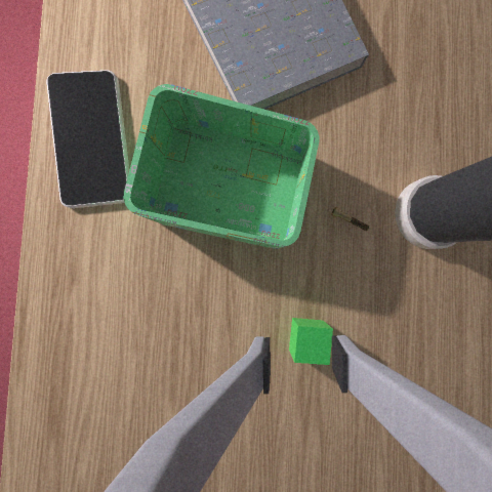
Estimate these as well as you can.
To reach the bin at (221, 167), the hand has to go left.
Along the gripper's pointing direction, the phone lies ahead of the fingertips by 154 mm.
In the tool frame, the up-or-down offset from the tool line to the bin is 143 mm up.
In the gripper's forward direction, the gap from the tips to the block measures 137 mm.
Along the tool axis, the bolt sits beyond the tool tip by 180 mm.
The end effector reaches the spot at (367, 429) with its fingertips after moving 95 mm right, 171 mm down and 176 mm forward.
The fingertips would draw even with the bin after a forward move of 174 mm.
